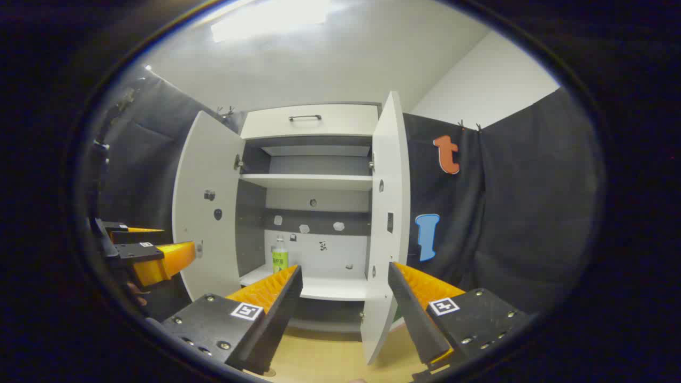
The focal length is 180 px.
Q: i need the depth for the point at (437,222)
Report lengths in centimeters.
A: 89.9 cm
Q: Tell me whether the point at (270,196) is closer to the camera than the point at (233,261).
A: no
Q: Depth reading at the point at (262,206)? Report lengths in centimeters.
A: 78.2 cm
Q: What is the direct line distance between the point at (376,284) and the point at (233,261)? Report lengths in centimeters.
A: 49.6 cm
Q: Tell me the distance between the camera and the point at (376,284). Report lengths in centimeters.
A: 35.5 cm
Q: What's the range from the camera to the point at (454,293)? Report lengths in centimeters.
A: 7.2 cm
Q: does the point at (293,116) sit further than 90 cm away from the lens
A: no
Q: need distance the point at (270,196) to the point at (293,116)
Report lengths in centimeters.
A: 46.8 cm
